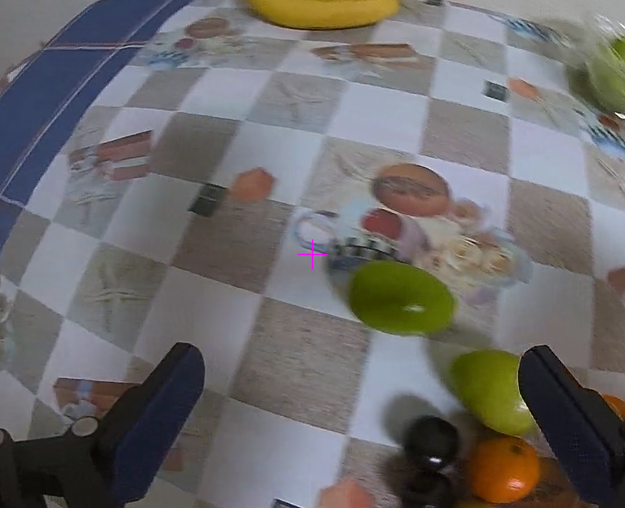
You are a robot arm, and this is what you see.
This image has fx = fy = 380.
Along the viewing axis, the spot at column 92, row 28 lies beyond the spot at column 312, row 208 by 173 millimetres.
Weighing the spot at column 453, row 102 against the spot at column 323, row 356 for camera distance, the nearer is the spot at column 323, row 356.
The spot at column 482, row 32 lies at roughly 318 millimetres from the camera.
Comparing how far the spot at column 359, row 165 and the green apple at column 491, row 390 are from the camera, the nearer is the green apple at column 491, row 390.
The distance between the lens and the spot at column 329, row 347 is 202 millimetres.
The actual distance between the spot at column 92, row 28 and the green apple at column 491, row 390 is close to 620 millimetres.
